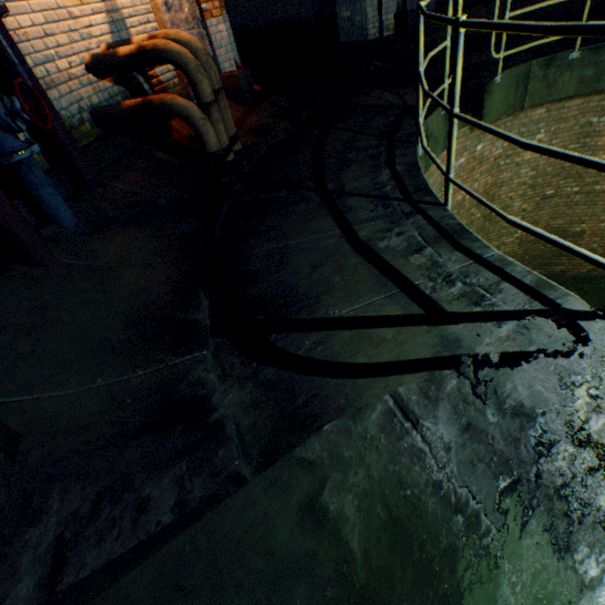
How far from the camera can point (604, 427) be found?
72.5 inches

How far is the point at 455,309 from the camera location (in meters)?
2.03

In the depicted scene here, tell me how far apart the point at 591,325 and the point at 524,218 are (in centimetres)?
714

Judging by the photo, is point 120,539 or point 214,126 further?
point 214,126

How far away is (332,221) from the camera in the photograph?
3066 mm

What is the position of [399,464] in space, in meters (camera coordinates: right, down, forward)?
(0.43, 0.71, 1.53)

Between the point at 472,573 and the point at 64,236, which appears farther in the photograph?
the point at 64,236

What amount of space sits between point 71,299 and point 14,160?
1.14 m

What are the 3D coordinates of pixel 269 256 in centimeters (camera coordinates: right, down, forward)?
(-25, -37, 286)

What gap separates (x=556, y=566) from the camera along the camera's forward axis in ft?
4.34

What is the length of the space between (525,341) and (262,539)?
156 cm

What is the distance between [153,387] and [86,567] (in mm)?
797

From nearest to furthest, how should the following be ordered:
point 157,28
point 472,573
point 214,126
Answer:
point 472,573, point 214,126, point 157,28

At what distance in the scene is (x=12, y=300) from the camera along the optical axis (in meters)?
2.38

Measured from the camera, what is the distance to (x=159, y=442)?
1.66 metres

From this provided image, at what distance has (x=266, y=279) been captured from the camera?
2.64 meters

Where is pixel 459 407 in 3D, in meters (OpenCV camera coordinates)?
(0.75, 0.50, 1.64)

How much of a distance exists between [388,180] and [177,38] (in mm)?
2758

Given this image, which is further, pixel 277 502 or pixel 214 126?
pixel 214 126

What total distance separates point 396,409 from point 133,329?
167cm

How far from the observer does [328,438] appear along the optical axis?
1641 millimetres

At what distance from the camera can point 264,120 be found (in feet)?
17.8

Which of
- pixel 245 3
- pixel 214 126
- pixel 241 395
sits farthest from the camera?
pixel 245 3
